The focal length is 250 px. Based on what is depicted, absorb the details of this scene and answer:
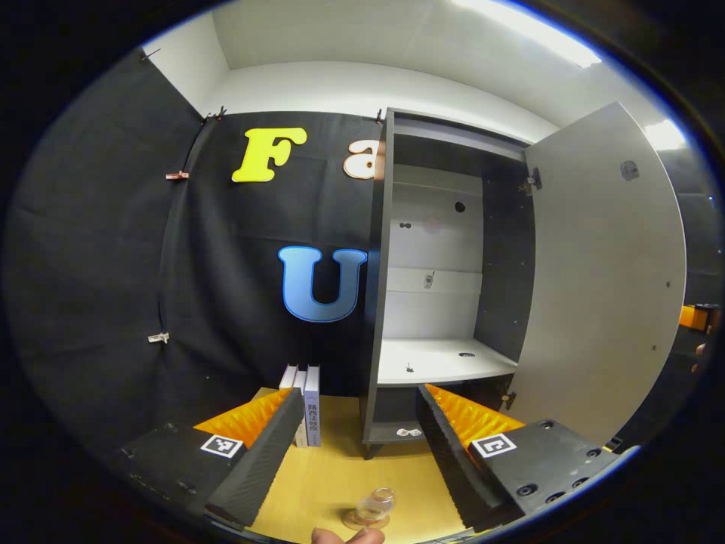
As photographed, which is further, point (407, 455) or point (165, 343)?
point (165, 343)

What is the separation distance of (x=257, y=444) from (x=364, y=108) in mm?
1261

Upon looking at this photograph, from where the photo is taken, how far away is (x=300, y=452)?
0.480 metres

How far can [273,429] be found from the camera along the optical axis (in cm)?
8.9

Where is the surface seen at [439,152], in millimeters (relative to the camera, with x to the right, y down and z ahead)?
(204, -360, 545)

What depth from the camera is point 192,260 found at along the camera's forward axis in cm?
75.9

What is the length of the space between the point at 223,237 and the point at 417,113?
0.784 metres

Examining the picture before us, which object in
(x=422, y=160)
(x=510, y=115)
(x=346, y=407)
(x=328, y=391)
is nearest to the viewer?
(x=422, y=160)

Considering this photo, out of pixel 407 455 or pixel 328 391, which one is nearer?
pixel 407 455

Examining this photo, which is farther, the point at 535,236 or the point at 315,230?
the point at 315,230

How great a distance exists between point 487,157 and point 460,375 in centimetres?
61.7

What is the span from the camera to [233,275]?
0.803 meters

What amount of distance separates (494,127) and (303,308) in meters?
1.442

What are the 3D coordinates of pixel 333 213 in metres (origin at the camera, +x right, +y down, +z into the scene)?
(-0.108, -0.248, 0.870)

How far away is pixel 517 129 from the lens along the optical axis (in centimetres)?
99.3

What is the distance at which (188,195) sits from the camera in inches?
28.84

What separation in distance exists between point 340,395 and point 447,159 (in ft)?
3.379

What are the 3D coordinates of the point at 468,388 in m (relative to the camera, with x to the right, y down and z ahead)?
(0.352, 0.434, 0.656)

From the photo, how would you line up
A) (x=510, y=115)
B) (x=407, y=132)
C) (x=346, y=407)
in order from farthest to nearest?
(x=510, y=115), (x=346, y=407), (x=407, y=132)

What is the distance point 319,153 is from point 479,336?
97.3 centimetres

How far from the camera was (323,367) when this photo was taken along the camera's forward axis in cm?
85.7

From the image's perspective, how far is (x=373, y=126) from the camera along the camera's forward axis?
901 mm

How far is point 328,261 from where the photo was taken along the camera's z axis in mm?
865
